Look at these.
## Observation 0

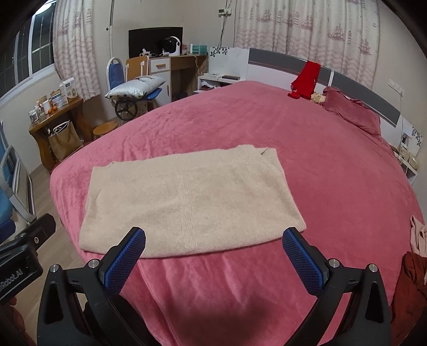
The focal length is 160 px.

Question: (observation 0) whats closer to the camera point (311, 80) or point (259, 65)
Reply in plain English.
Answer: Of point (311, 80) and point (259, 65), nearest the camera position is point (311, 80).

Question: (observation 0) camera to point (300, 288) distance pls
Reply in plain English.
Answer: Relative to the camera, point (300, 288) sits at a depth of 0.7 feet.

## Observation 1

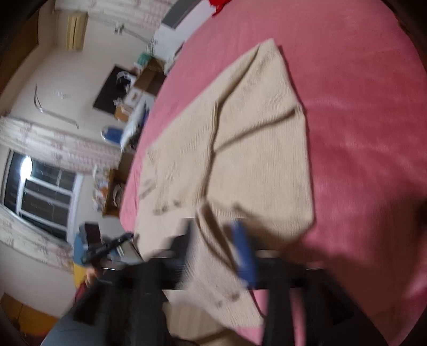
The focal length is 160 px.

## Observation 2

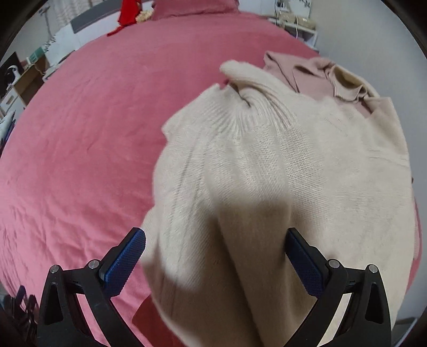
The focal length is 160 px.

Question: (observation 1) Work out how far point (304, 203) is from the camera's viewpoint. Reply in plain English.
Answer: The z-distance from the camera to point (304, 203) is 0.4 feet.

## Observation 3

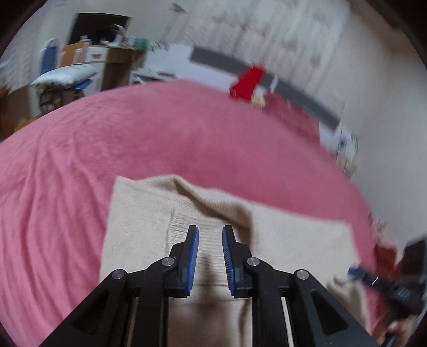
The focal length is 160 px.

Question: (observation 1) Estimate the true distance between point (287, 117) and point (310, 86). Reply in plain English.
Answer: As the crow flies, point (287, 117) to point (310, 86) is 0.2 feet.

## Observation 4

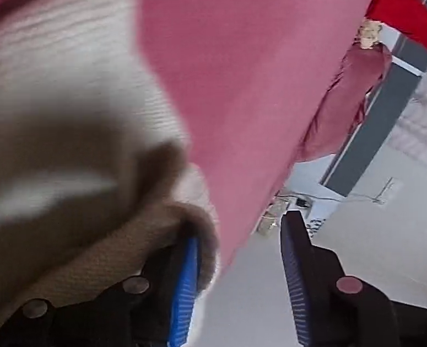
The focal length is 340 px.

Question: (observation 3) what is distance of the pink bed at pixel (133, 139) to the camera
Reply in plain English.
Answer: The camera depth at the pink bed at pixel (133, 139) is 1.1 feet.

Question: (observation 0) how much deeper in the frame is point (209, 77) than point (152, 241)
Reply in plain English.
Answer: Seen from the camera, point (209, 77) lies further off than point (152, 241) by about 4.9 feet.

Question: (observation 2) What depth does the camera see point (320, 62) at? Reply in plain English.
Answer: Measured from the camera, point (320, 62) is 0.8 feet away.

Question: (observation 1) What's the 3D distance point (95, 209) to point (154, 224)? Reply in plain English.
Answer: Measured in 3D, the distance from point (95, 209) to point (154, 224) is 6.5 feet.

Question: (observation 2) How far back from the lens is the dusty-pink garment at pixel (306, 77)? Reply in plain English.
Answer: The distance between the camera and the dusty-pink garment at pixel (306, 77) comes out to 0.8 feet.

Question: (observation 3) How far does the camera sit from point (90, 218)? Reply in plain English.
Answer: Point (90, 218) appears at a camera distance of 0.6 feet.

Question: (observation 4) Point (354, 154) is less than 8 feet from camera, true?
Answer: yes

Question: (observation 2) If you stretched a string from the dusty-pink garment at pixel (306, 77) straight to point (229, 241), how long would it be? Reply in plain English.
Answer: The vector from the dusty-pink garment at pixel (306, 77) to point (229, 241) has a length of 1.0 feet.

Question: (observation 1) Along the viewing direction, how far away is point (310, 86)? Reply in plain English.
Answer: The camera is separated from point (310, 86) by 0.5 feet.

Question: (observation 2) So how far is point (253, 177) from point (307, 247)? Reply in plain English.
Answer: Between point (253, 177) and point (307, 247), the distance is 0.2 feet.

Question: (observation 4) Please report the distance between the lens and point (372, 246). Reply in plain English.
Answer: The estimated depth of point (372, 246) from the camera is 7.3 feet.

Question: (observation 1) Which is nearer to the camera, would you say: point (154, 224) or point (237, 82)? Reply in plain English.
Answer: Of point (237, 82) and point (154, 224), the one nearer the lens is point (237, 82).

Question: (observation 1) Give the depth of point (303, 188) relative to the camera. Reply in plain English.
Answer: Measured from the camera, point (303, 188) is 0.5 feet away.

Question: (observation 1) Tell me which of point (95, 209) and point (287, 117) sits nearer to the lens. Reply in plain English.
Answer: Comparing how far point (95, 209) and point (287, 117) are from the camera, the nearer is point (287, 117).

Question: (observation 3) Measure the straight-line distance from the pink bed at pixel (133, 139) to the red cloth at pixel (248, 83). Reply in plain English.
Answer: As the crow flies, the pink bed at pixel (133, 139) to the red cloth at pixel (248, 83) is 5.1 feet.

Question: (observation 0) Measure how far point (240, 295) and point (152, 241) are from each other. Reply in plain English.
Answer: The direct distance between point (240, 295) and point (152, 241) works out to 0.6 feet.

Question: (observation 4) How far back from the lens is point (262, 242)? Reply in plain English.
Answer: The distance between the camera and point (262, 242) comes out to 7.6 feet.

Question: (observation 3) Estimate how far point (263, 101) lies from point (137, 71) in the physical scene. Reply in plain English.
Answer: Point (137, 71) and point (263, 101) sit about 4.8 feet from each other.

